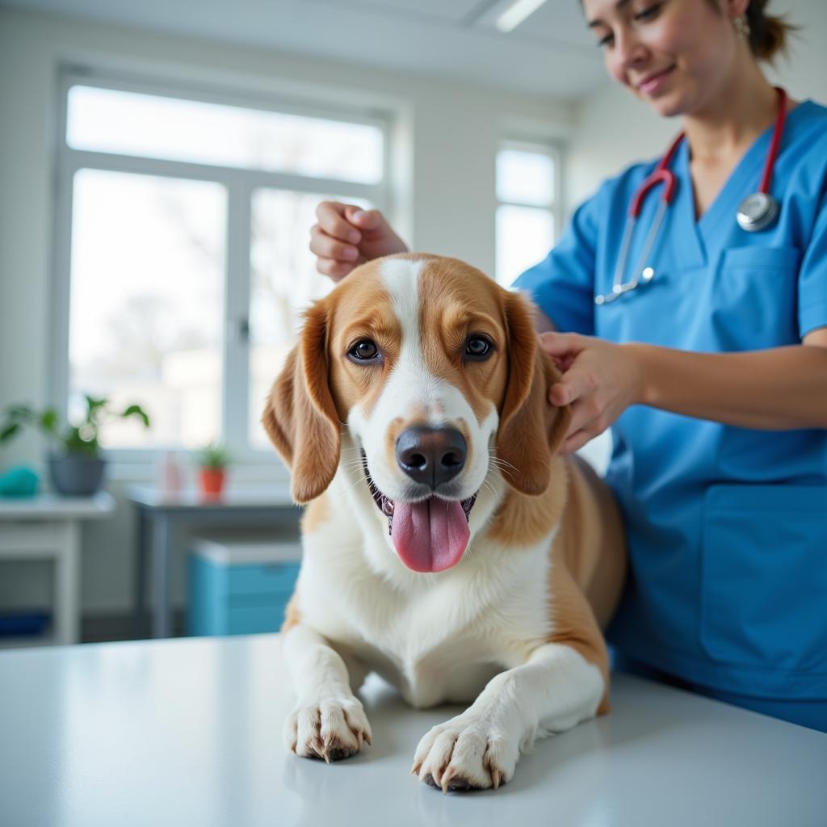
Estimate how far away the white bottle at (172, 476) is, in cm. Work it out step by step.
Opposite edges: (172, 451), (172, 496)
Physical size ≈ 20.8 cm
Apparent size = 496 − 451 = 45 px
Focal length ≈ 810 px
Depth = focal length × physical size / apparent size = 810 × 20.8 / 45 = 374.4 cm
